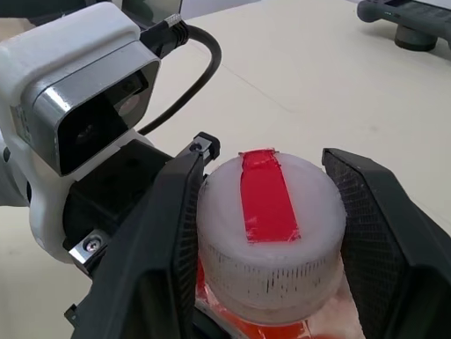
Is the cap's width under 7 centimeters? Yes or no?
Yes.
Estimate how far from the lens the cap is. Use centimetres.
~7.5 centimeters.
